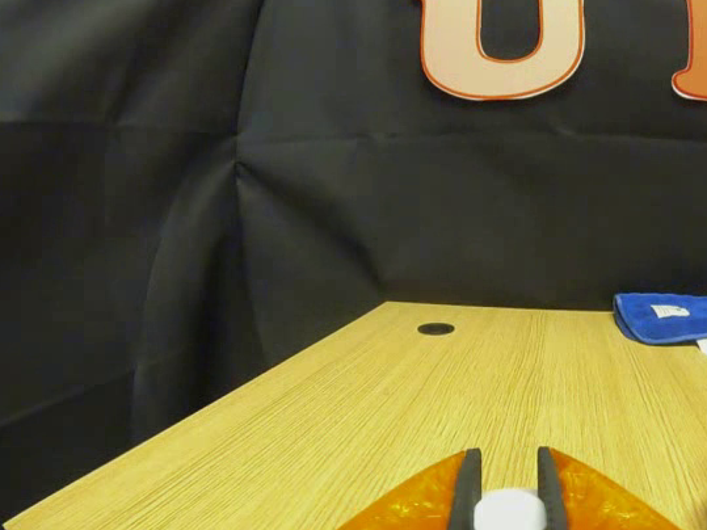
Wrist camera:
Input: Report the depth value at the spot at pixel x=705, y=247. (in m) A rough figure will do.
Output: 0.49 metres
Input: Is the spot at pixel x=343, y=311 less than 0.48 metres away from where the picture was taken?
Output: No
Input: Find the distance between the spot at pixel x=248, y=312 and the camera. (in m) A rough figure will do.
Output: 0.79 metres
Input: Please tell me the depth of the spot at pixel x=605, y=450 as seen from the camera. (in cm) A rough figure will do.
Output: 26 centimetres
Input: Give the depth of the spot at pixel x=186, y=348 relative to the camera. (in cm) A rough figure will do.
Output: 65 centimetres
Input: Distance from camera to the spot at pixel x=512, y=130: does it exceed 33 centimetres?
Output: Yes
